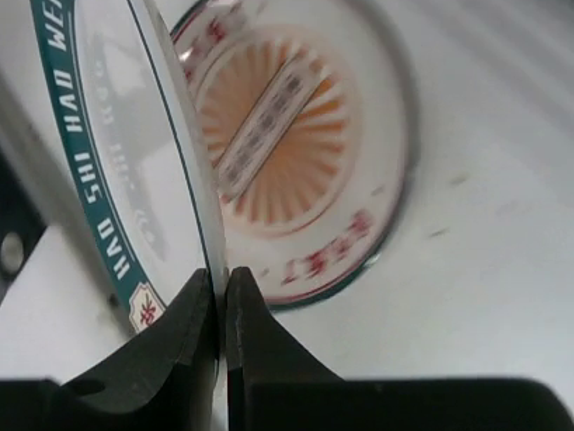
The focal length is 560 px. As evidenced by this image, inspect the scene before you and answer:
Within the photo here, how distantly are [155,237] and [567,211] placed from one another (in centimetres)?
17.0

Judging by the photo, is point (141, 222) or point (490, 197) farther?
point (490, 197)

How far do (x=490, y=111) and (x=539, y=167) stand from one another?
0.106 ft

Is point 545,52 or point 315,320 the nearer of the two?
point 545,52

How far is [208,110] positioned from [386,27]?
110 millimetres

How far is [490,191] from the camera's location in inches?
10.04

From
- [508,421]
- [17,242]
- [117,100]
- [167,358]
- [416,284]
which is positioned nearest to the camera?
[508,421]

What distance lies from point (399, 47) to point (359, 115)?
3.8 cm

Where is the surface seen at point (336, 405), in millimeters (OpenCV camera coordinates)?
(3, 11, 33)

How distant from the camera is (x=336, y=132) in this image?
0.914ft

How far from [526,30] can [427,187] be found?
8.0 cm

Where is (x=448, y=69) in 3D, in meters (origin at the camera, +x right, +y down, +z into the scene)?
(0.074, -0.068, 0.262)

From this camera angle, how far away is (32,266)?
43.7cm

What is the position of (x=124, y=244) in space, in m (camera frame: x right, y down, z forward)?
(-0.058, 0.010, 0.192)

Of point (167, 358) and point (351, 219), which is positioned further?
point (351, 219)

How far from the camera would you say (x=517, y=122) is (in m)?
0.248

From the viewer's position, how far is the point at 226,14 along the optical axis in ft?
0.995

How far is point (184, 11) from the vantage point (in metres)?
0.344

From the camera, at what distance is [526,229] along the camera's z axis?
0.813 feet

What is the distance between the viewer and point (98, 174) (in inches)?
7.62

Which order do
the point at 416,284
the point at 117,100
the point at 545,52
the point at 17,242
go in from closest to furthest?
the point at 117,100
the point at 545,52
the point at 416,284
the point at 17,242

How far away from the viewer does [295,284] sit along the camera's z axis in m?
0.292

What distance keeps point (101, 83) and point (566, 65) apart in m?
0.187
